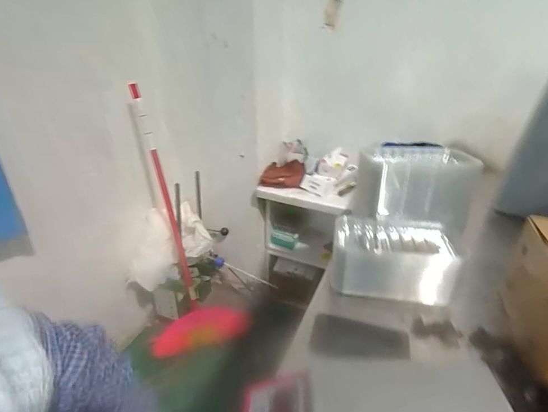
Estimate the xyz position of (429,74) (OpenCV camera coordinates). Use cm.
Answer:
(72.1, -60.5, 149.0)

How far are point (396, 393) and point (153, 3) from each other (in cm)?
88.9

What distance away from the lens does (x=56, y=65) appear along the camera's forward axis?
0.992 meters

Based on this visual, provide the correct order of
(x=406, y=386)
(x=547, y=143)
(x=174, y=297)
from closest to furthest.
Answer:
(x=406, y=386)
(x=547, y=143)
(x=174, y=297)

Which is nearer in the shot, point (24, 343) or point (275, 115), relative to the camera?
point (24, 343)

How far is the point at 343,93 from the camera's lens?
5.049 ft

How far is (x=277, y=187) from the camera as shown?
1.278 meters

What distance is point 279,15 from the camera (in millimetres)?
1003

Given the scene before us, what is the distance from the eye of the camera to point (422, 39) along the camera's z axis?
1.334m

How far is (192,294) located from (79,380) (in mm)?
1104

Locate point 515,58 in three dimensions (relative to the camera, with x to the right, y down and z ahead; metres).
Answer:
(1.028, -0.627, 1.351)

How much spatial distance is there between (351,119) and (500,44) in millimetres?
682

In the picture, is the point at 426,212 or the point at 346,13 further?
the point at 346,13

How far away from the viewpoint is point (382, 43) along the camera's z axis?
51.84 inches

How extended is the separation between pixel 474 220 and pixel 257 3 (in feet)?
2.879

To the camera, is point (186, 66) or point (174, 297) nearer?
point (186, 66)

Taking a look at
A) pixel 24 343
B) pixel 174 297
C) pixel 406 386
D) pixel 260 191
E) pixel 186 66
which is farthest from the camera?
pixel 174 297

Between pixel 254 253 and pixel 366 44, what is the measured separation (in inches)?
39.12

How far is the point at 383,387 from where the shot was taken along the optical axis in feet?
1.290

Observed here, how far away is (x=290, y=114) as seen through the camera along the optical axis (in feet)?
5.107

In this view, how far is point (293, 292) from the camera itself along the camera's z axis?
59.79 inches

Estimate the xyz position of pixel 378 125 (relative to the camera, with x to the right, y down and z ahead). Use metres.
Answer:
(0.556, -0.427, 1.717)

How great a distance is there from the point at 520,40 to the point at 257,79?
1.073 m
